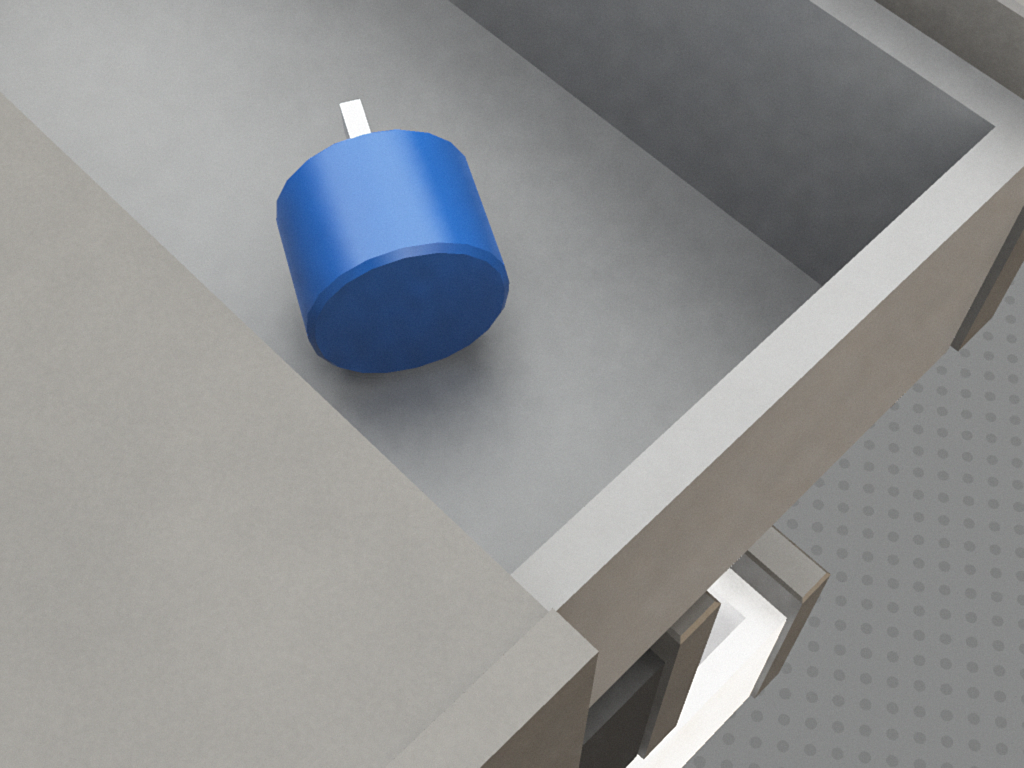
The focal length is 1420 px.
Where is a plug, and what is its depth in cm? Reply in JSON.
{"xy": [389, 249], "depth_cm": 25.4}
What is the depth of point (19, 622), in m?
0.164
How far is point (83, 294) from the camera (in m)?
0.186
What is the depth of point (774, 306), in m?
0.297
